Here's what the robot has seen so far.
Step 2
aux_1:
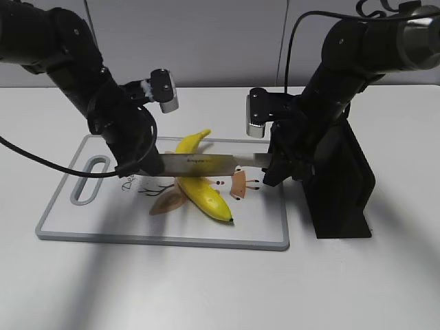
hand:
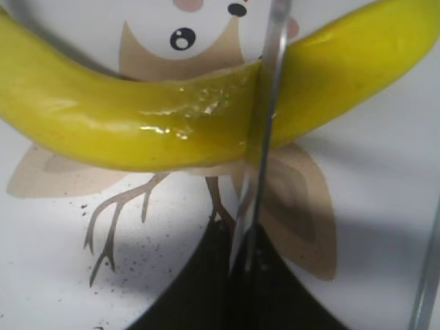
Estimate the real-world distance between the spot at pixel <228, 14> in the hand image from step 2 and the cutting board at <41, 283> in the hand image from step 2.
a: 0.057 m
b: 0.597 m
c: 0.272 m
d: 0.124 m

d

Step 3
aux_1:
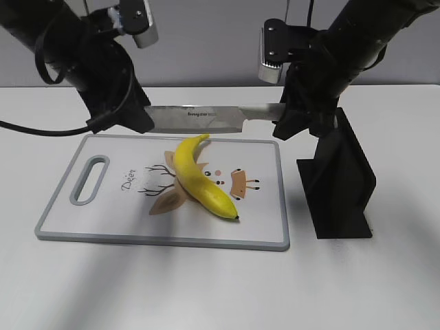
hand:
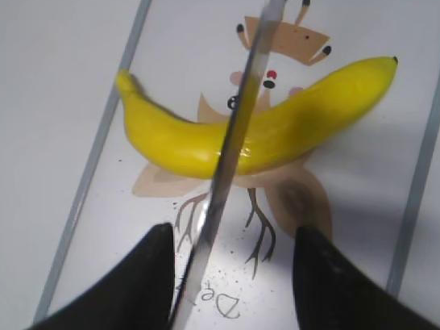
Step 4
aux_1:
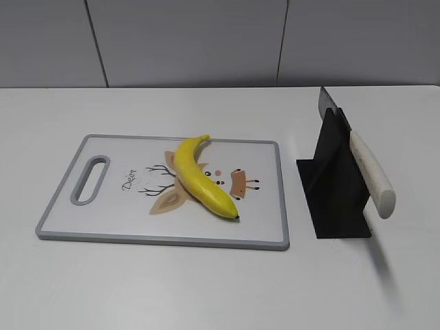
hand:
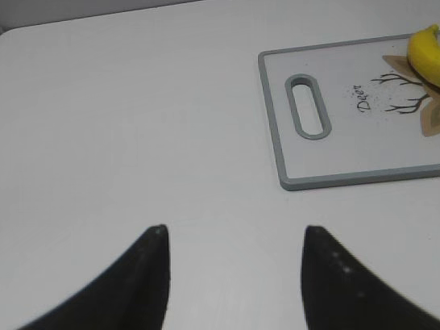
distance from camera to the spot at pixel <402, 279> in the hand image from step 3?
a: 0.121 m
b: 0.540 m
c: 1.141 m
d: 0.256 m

d

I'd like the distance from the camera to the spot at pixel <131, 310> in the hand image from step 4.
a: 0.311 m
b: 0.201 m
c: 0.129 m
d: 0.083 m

d

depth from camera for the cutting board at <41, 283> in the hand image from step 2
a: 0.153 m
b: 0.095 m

a

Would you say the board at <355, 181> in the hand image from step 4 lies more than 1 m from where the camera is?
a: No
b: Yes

a

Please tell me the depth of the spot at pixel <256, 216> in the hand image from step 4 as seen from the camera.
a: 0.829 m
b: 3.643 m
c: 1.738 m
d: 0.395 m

d

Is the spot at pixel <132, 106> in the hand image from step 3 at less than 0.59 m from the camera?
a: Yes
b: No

a

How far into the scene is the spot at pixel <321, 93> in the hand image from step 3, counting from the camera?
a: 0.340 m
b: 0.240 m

b

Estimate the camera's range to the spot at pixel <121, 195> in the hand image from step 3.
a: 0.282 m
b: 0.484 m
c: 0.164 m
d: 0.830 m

a

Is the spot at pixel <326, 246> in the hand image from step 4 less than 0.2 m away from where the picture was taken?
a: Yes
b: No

a

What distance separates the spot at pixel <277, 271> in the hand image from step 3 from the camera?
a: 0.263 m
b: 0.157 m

a

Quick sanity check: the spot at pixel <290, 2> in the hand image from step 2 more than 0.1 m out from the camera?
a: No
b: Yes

b

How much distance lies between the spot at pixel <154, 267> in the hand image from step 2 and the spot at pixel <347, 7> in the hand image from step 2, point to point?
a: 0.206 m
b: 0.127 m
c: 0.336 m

b

